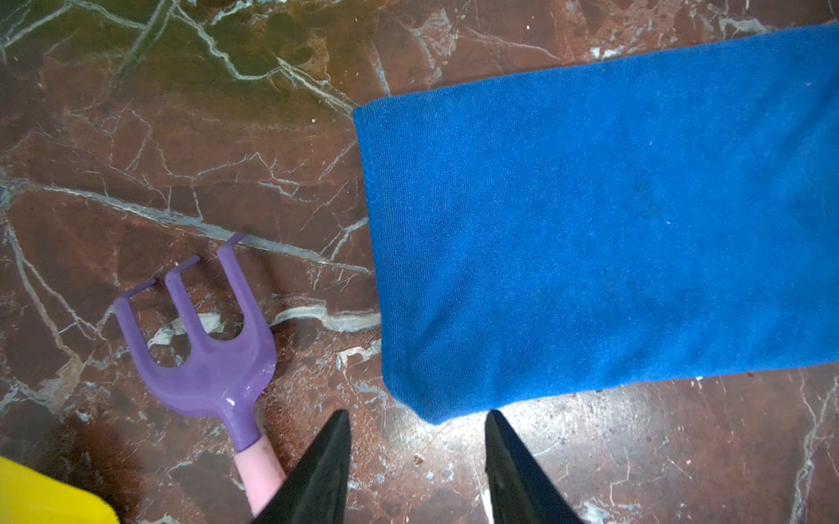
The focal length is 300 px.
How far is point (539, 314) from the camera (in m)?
0.170
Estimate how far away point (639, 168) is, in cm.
17.2
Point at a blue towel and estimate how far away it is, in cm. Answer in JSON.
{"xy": [604, 210], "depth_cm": 17.3}
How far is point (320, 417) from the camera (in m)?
0.178
